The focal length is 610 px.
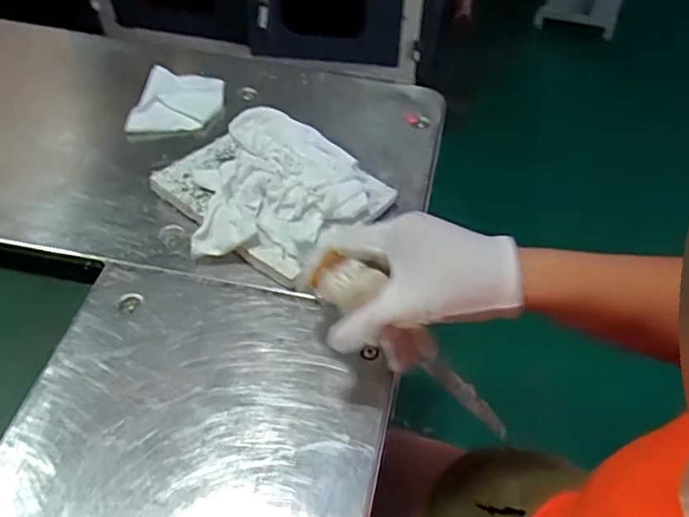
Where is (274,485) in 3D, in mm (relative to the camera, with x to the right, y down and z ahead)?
(-43, 141, 382)

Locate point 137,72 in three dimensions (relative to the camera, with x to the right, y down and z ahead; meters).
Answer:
(-0.242, -0.218, 0.727)

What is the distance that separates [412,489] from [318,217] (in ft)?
1.07

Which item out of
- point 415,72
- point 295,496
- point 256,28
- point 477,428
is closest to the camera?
point 295,496

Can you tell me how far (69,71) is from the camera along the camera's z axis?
29.31 inches

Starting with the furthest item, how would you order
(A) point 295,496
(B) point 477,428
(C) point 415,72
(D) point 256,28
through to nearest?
(C) point 415,72, (D) point 256,28, (B) point 477,428, (A) point 295,496

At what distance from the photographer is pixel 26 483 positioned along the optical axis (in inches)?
14.77

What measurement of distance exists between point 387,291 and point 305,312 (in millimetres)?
115

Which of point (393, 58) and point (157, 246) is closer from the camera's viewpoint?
point (157, 246)

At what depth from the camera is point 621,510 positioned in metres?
0.26

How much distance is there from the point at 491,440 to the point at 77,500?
973 millimetres

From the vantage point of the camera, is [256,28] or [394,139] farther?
[256,28]

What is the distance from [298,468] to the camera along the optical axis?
15.14 inches

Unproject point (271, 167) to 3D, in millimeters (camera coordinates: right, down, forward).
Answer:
(-61, -76, 515)

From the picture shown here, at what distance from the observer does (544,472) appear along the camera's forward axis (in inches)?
21.15

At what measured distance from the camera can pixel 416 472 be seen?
647mm

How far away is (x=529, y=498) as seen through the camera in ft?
1.62

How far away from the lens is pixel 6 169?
0.85 meters

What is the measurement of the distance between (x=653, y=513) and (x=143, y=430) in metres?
0.30

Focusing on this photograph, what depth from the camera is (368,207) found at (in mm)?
495

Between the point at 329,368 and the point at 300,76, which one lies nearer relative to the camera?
the point at 329,368

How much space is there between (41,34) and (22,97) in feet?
0.34

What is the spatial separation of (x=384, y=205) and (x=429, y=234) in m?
0.14
